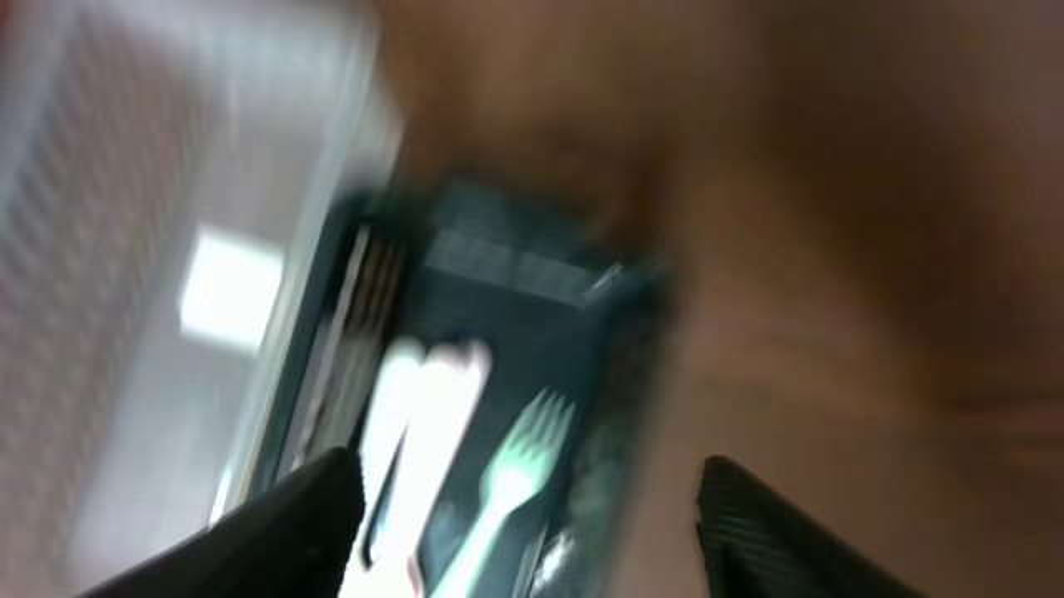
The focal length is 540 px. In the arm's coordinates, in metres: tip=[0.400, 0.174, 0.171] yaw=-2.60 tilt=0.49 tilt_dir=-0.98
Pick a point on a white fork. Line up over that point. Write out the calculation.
White fork: pixel (519, 470)
Going straight down, the gripper lands at: (536, 386)
Gap right in the image: about -0.008 m
Gap up in the image: about -0.043 m
Image right, in the arm's axes = (cos(yaw), sin(yaw)) = (cos(-2.60), sin(-2.60)) = (-0.857, -0.516)
Image up, in the arm's axes = (-sin(yaw), cos(yaw)) = (0.516, -0.857)
Move = gap right * image right + gap up * image up = -0.008 * (-0.857, -0.516) + (-0.043) * (0.516, -0.857) = (-0.015, 0.041) m
Goal = tip + move = (0.400, 0.174) + (-0.015, 0.041) = (0.385, 0.215) m
Length of the move = sqrt((-0.015)^2 + 0.041^2) = 0.044 m
Lined up before moving (within 0.02 m)? 0.044 >= 0.02, so no
